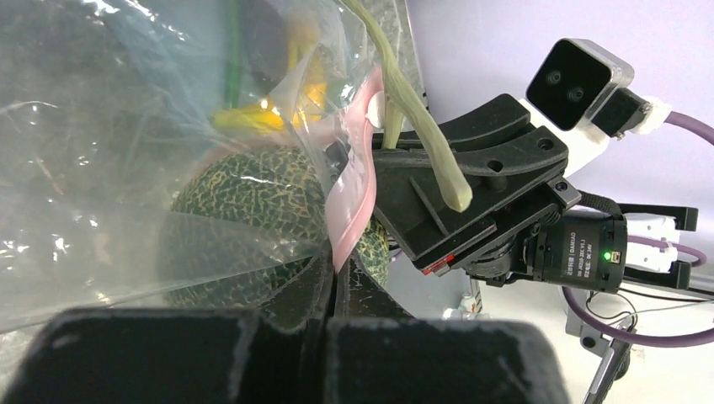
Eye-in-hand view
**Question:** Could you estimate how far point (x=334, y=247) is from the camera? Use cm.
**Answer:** 12.4 centimeters, roughly.

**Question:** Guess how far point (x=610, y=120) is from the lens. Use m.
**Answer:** Around 0.207 meters.

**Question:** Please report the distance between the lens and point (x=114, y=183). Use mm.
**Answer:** Depth: 339 millimeters.

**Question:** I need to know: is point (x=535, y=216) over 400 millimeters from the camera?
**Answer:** Nope

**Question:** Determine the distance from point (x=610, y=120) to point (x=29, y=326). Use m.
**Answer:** That's roughly 0.456 meters.

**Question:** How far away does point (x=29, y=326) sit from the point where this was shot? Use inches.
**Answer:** That's 11.9 inches.

